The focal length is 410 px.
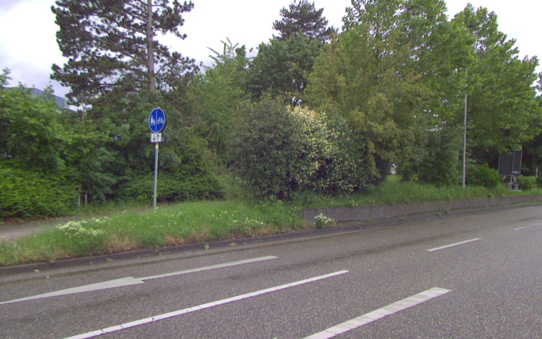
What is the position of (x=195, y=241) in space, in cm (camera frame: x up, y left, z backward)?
(-153, 166, -901)

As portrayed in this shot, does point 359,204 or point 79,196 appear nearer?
point 359,204

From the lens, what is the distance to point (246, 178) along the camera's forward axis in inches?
487

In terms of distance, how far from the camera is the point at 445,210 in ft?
61.3

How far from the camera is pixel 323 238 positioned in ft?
34.3

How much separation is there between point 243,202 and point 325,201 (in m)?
2.83

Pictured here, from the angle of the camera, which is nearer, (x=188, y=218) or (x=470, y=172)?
(x=188, y=218)

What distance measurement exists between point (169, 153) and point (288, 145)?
7845 millimetres

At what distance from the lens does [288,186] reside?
13181 mm

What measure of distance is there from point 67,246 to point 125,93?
1310cm

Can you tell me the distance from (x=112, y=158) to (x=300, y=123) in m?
8.79

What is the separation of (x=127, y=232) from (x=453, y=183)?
17.6 metres

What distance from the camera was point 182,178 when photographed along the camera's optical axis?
19.8 m

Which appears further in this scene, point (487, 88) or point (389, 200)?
point (487, 88)

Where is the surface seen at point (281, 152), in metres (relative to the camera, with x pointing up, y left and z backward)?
(0.47, -0.30, -12.02)

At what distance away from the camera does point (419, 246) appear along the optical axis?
9274 mm

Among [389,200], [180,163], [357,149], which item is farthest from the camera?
[180,163]

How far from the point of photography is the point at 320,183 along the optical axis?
13.4m

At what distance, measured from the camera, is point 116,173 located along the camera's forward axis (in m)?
18.9

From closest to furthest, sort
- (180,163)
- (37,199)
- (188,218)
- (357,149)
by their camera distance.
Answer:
(188,218), (37,199), (357,149), (180,163)

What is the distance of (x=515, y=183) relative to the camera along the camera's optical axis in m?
27.2

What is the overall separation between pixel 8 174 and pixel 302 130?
29.3 ft

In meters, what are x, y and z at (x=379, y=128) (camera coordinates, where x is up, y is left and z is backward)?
(1.30, -3.57, -13.79)
